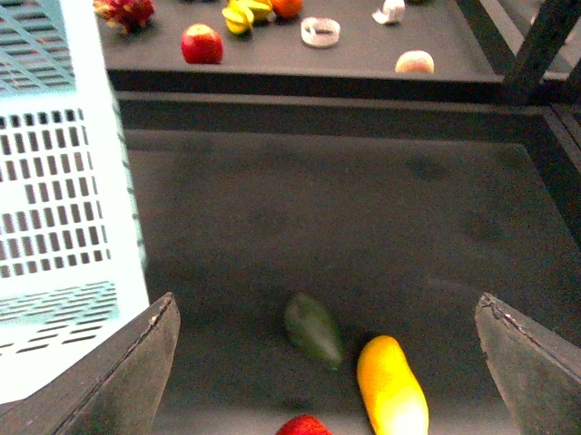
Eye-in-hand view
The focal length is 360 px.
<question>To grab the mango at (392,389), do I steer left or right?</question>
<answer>From what I can see, right.</answer>
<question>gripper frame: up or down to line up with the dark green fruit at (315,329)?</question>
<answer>Shift down.</answer>
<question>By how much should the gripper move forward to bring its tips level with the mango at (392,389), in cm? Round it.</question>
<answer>16cm from the fingertips.</answer>
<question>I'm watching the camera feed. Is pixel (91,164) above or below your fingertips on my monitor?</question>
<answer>Pixel (91,164) appears above the fingertips in the picture.</answer>
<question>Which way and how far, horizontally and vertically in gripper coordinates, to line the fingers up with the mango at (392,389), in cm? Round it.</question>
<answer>You'd move 10cm right and 27cm down.</answer>
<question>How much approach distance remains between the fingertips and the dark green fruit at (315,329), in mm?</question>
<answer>Around 227mm forward.</answer>
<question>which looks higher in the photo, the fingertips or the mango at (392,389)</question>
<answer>In the photo, the fingertips appear higher than the mango at (392,389).</answer>
